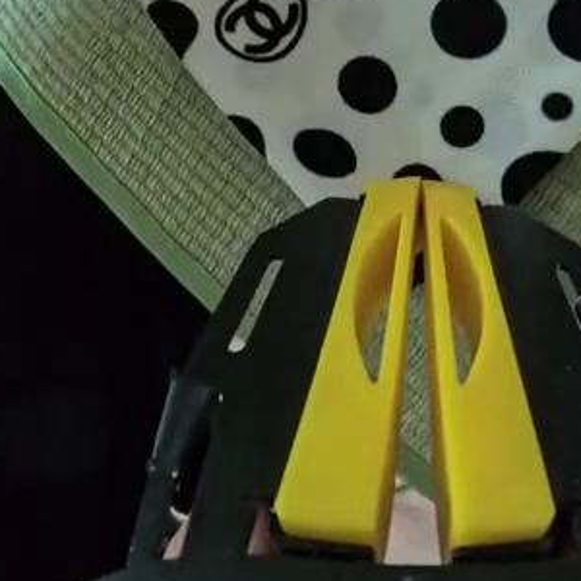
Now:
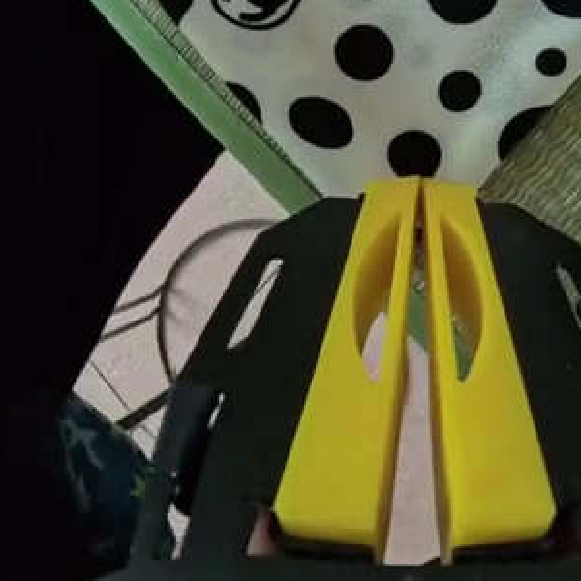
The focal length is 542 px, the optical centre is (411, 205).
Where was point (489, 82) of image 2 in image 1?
moved
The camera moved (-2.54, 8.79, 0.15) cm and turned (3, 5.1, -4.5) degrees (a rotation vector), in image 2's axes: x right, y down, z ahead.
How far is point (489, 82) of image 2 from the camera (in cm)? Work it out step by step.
Match in image 1: it moved, so can't triangulate
Depth ≈ 15.0 cm
